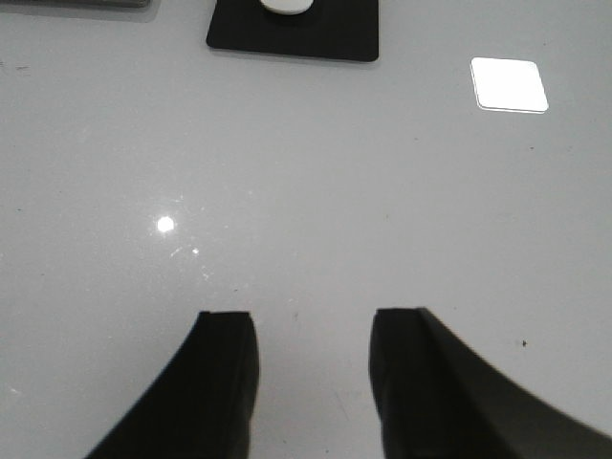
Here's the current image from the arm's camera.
Tell me the distance from the viewpoint to point [291, 379].
A: 0.524 metres B: 0.292 metres

B

Determine whether point [336, 50] is positioned farther from the camera than point [591, 394].
A: Yes B: No

A

What's the distance to point [185, 127] from the camera position?
A: 0.256 metres B: 0.396 metres C: 0.107 metres D: 0.165 metres

B

